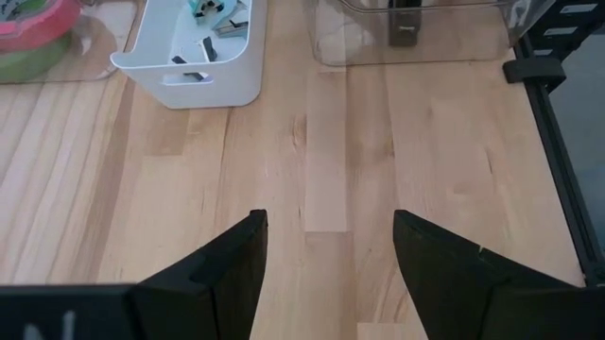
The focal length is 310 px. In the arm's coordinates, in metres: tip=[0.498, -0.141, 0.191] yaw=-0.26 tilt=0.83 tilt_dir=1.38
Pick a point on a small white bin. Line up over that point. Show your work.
Small white bin: at (171, 33)
Going straight down, the gripper lands at: (332, 288)
Offset right in the picture ~ -0.194 m
Offset up in the picture ~ 0.306 m
Picture right, in the arm's axes = (cos(yaw), sin(yaw)) = (cos(-0.26), sin(-0.26)) = (0.966, -0.257)
Picture up, in the arm's axes = (-sin(yaw), cos(yaw)) = (0.257, 0.966)
Move = offset right * picture right + offset up * picture up = -0.194 * (0.966, -0.257) + 0.306 * (0.257, 0.966) = (-0.109, 0.345) m
New position = tip + move = (0.498, -0.141) + (-0.109, 0.345) = (0.389, 0.204) m
Length of the move = sqrt((-0.109)**2 + 0.345**2) = 0.362 m
Already lined up (within 0.02 m)? 0.362 >= 0.02, so no
